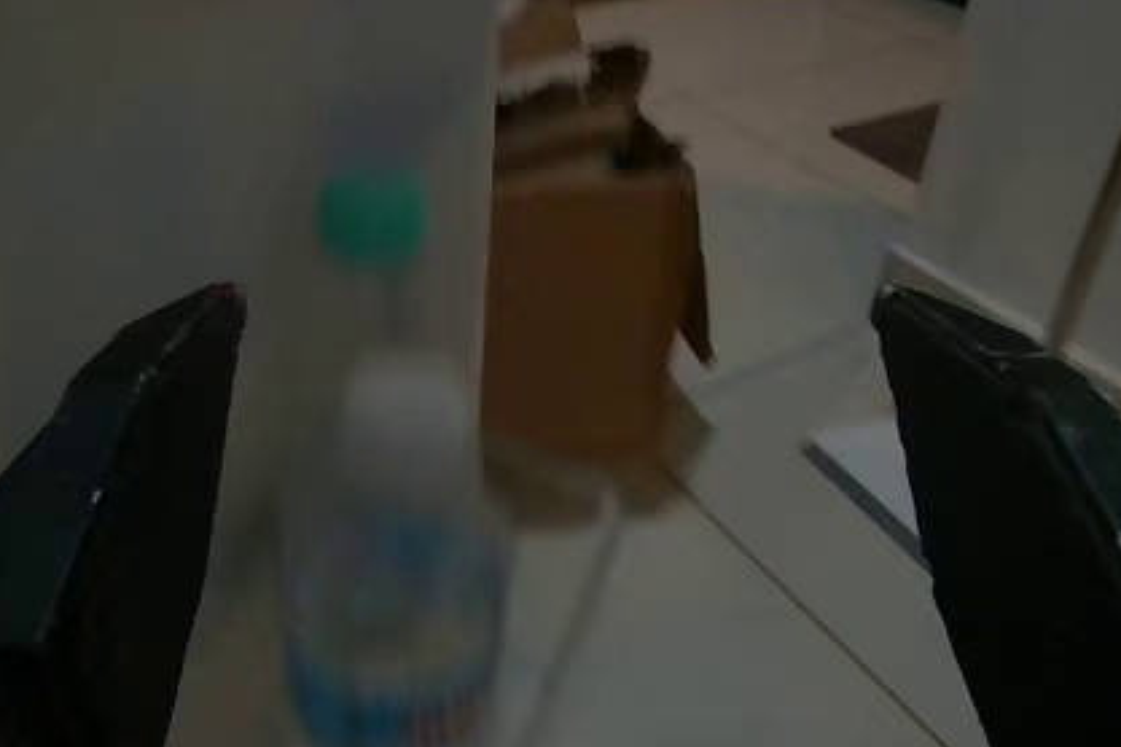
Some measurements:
I'm curious how wide the green cap at (372, 213) is. [centimeters]
Answer: 2.9 centimetres
Which one is closer up, the brown cardboard box or the green cap at (372, 213)?
Answer: The green cap
